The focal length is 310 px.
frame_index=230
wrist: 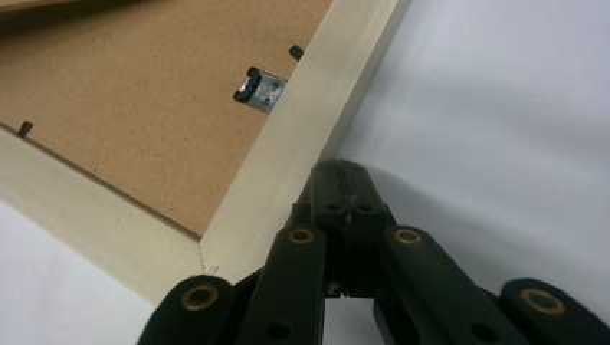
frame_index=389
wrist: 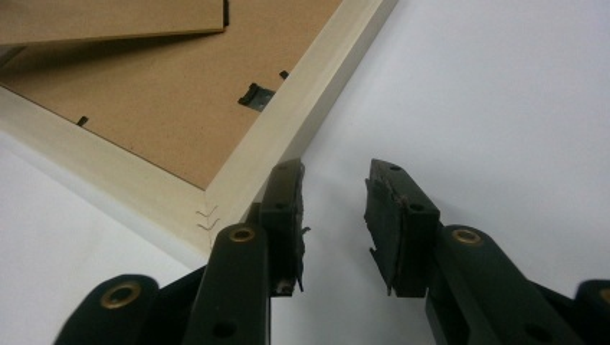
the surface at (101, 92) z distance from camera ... 19 centimeters.
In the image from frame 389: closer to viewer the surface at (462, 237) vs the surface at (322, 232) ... The surface at (462, 237).
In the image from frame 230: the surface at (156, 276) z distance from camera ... 10 centimeters.
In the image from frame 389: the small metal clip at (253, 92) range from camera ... 16 centimeters.
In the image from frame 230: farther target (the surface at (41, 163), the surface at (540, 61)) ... The surface at (41, 163).
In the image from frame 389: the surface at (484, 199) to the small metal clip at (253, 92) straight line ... 12 centimeters.
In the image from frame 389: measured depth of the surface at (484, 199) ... 13 centimeters.
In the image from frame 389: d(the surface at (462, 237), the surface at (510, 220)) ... 8 centimeters.
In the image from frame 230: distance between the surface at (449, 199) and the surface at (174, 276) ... 9 centimeters.
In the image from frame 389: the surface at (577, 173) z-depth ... 13 centimeters.
